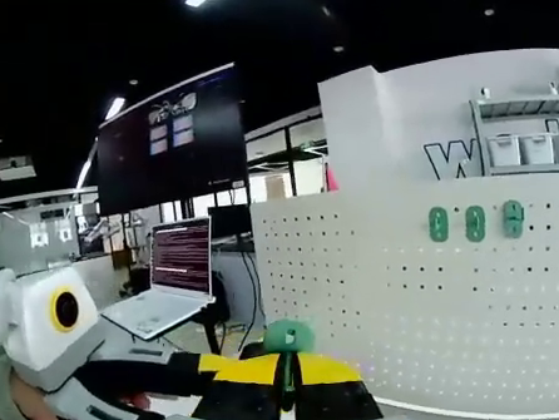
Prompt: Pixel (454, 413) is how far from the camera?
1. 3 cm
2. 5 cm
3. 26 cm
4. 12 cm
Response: 3. 26 cm

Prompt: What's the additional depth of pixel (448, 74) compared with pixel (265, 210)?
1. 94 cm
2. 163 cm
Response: 2. 163 cm

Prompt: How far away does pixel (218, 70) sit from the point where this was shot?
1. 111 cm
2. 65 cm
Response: 2. 65 cm

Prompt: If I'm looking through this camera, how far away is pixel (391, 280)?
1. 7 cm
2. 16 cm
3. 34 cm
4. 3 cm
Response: 3. 34 cm

